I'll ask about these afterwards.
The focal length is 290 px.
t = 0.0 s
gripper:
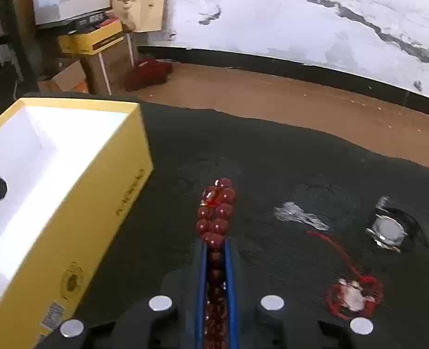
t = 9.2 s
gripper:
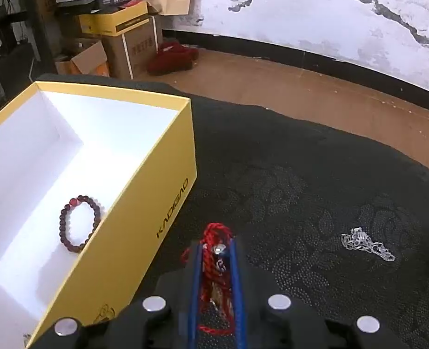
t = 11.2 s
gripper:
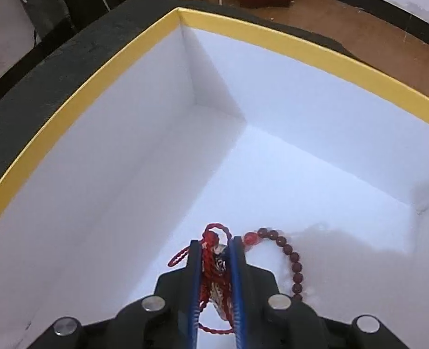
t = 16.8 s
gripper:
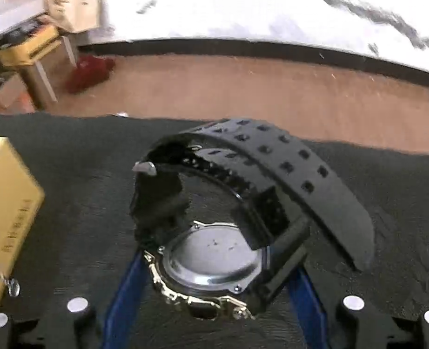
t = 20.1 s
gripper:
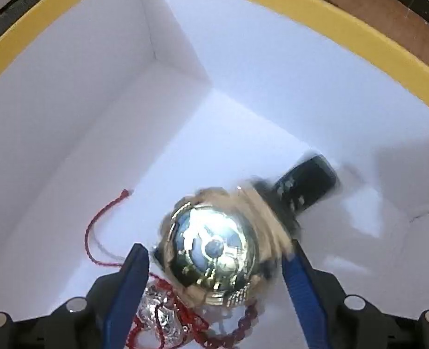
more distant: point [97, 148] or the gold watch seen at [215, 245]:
Point [97, 148]
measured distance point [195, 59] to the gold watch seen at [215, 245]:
13.3 cm
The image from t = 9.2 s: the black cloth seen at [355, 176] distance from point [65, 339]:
35.5 cm
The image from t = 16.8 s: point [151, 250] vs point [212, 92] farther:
Point [212, 92]
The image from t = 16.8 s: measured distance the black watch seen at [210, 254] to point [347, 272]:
20.8 cm
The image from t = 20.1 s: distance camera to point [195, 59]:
18.3 cm
